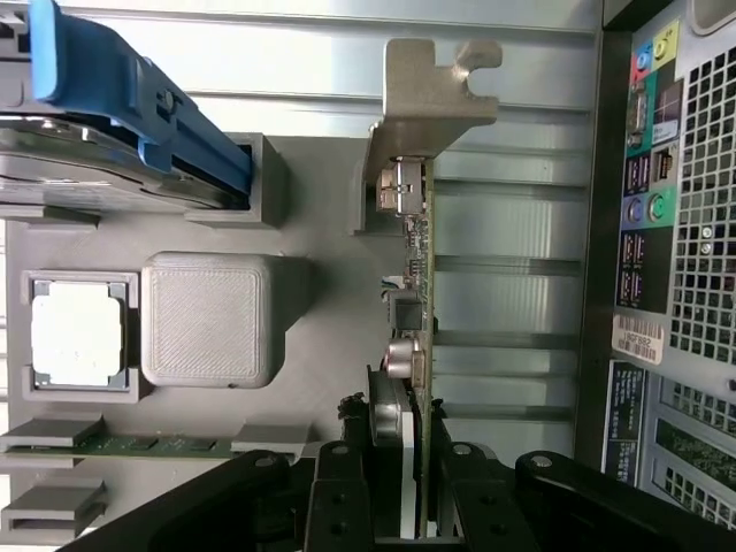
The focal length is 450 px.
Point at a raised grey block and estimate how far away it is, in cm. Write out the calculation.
Position in the image: (207, 316)
Edges: (225, 388), (228, 253)
Span in pixels = √((228 − 225)² + (388 − 253)²) = 135 px
Physical span ≈ 2.8 cm
Distance from the camera = focal length × physical span ÷ span in pixels = 450 × 2.8 ÷ 135 = 9.3 cm
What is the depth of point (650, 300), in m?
0.198
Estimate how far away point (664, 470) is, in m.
0.213
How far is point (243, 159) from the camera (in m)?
0.183
